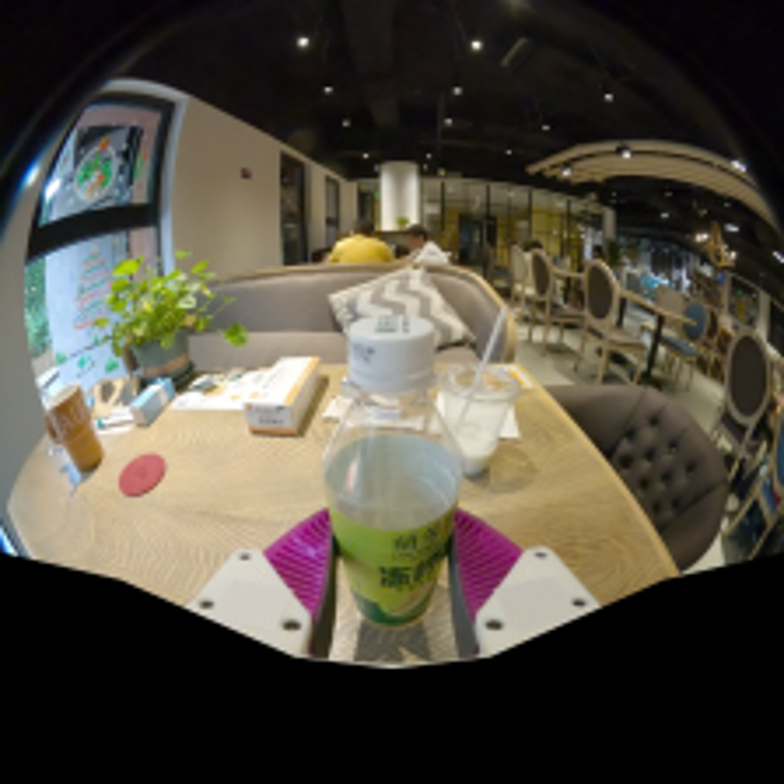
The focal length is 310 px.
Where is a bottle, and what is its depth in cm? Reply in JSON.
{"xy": [393, 470], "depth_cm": 9.1}
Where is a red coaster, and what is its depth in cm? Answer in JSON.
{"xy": [145, 470], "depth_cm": 30.7}
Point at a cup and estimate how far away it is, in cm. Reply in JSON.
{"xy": [474, 418], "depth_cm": 29.7}
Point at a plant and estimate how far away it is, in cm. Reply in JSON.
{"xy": [152, 309], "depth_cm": 42.2}
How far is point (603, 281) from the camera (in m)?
1.71
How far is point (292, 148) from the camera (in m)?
2.76
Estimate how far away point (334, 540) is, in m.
0.11
